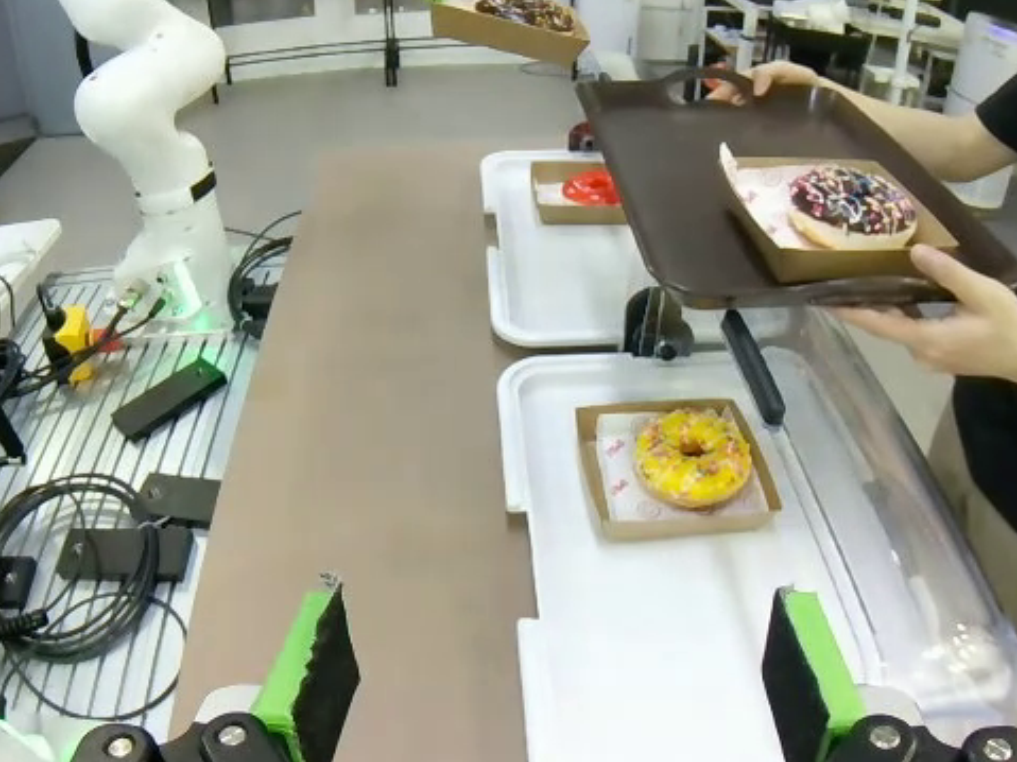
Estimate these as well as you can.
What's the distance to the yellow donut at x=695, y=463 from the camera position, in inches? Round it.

It's about 23 inches away.

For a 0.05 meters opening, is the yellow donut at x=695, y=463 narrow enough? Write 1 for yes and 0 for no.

0

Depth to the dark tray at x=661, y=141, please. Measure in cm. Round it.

69 centimeters or so.

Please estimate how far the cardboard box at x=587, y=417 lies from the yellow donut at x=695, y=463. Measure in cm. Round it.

Straight line: 10 centimeters.

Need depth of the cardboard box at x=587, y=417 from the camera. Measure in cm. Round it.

About 64 centimeters from the camera.

